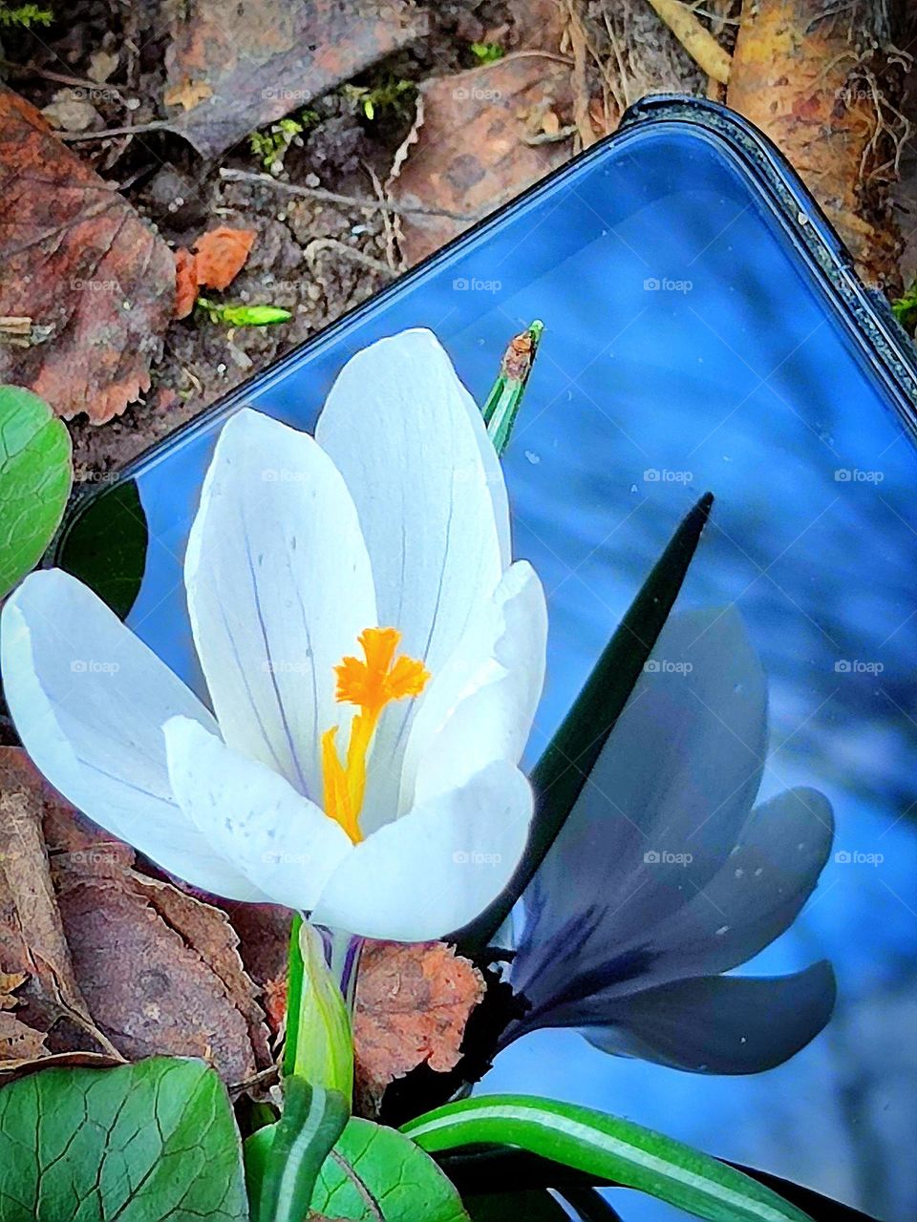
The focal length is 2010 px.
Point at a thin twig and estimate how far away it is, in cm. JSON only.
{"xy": [348, 199], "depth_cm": 21.5}
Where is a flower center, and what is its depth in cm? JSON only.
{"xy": [371, 704], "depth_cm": 15.3}
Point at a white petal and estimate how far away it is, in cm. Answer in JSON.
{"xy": [415, 510], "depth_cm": 16.0}
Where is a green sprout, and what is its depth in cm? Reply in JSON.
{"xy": [243, 313], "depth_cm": 21.2}
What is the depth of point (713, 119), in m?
0.196
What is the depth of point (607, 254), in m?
0.196
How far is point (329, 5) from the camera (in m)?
0.215
